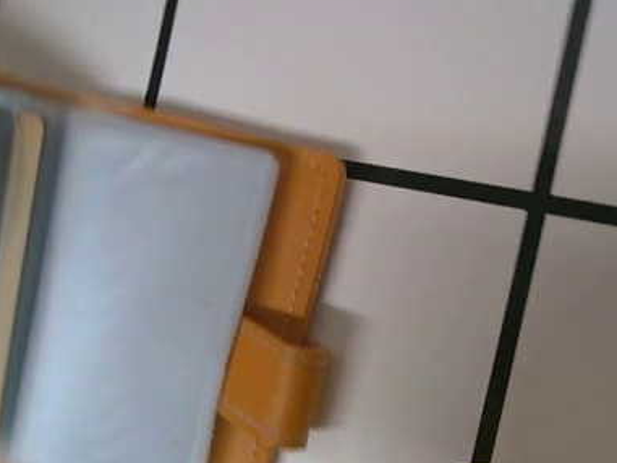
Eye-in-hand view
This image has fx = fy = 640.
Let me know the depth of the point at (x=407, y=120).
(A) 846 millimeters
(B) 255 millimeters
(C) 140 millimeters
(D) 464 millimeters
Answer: (C)
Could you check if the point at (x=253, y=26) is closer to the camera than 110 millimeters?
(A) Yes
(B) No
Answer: (B)
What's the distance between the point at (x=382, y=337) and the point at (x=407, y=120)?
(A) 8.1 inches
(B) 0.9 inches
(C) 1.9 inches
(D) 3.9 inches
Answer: (C)
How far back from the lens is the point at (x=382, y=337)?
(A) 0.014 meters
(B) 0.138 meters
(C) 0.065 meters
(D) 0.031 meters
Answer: (B)
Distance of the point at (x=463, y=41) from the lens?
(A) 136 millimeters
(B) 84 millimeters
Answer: (A)
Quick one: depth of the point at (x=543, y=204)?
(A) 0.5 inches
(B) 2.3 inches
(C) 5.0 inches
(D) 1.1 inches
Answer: (C)
